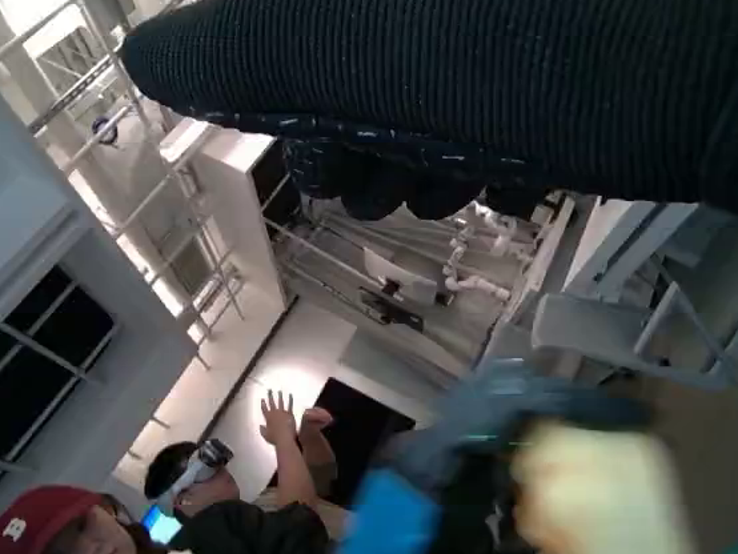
Q1. What's the range from the camera to the spot at [449, 77]?
A1. 7.1 cm

Q2. How far is the spot at [453, 27] from me, looking through this camera?
A2. 7.0 cm

Q3. Estimate depth: the spot at [509, 8].
A3. 6.7 cm

Q4. distance the spot at [453, 27] and the spot at [528, 13]
A4. 1.0 cm

Q5. is the camera less than 3 cm away from the spot at [440, 56]
A5. No

Q6. Please report the distance between the lens and the spot at [528, 13].
A6. 6.6 cm

